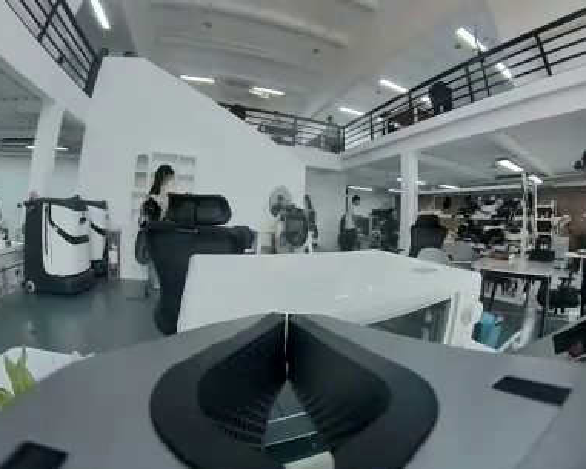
1. How far is the point at (185, 251) from where the picture was taken? Report lengths in metres. Digits only.
1.10
2. For the log: distance between the point at (114, 76) and the point at (442, 102)? Report lengths in metres. Digits only.
6.37
3. How far does the point at (300, 65) lie from the point of view of this shot? Report lengths in metres. Digits only.
6.66
4. Which sits closer to the camera, the point at (211, 240) or the point at (116, 189), in this frame?
point at (211, 240)
5. Depth reading at the point at (249, 143)? Report lengths in metres. Digits only.
4.03
6. At what distance from the camera does the point at (442, 102) appear? Report lengths in metres. Digits only.
3.79
